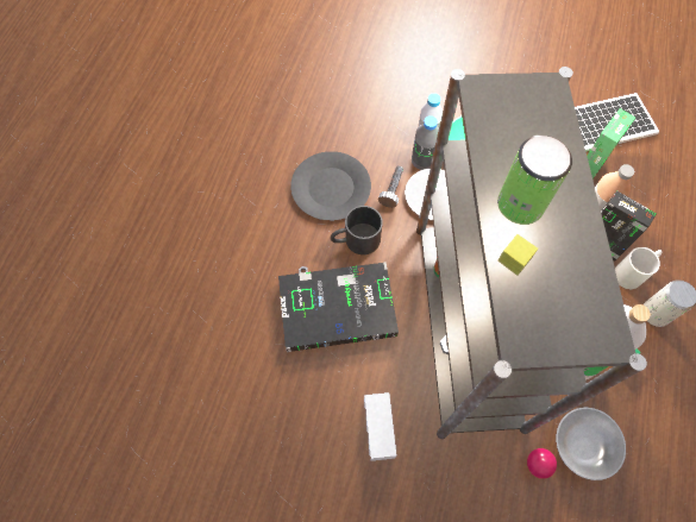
Q1. The block @ column 380, row 427 or the bolt @ column 389, row 194, which one's closer?
A1. block

Q2. Which sits in front relative to the camera, the spot at column 571, row 203 or the ball @ column 541, row 463?
A2. spot at column 571, row 203

Q3. Can you tell how far the plate @ column 330, row 184 is from the camera, in feet? Round it. Digits only.
A3. 5

Q4. Need the closer of the spot at column 224, row 426 and the spot at column 314, row 187 to the camera.
A4. spot at column 224, row 426

